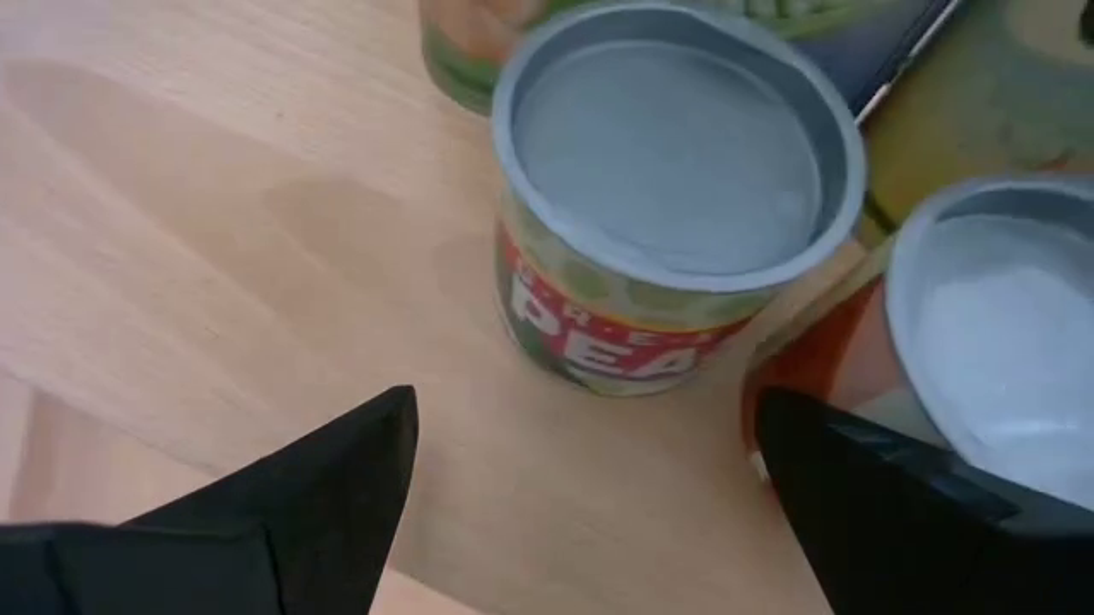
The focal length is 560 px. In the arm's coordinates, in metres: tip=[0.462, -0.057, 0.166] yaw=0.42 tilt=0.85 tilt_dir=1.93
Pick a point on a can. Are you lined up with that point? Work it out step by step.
Can: pixel (677, 142)
Spot straight below the gripper: (581, 434)
Gap right in the image ≈ 0.010 m
Gap up in the image ≈ 0.037 m
Image right, in the arm's axes = (cos(yaw), sin(yaw)) = (cos(0.42), sin(0.42)) = (0.913, 0.408)
Image up, in the arm's axes = (-sin(yaw), cos(yaw)) = (-0.408, 0.913)
Move = gap right × image right + gap up × image up = 0.010 × (0.913, 0.408) + 0.037 × (-0.408, 0.913) = (-0.006, 0.038) m
Goal = tip + move = (0.462, -0.057) + (-0.006, 0.038) = (0.456, -0.019) m
Length of the move = √((-0.006)² + 0.038²) = 0.038 m
Lined up (within 0.02 m)? 0.038 ≥ 0.02, so no
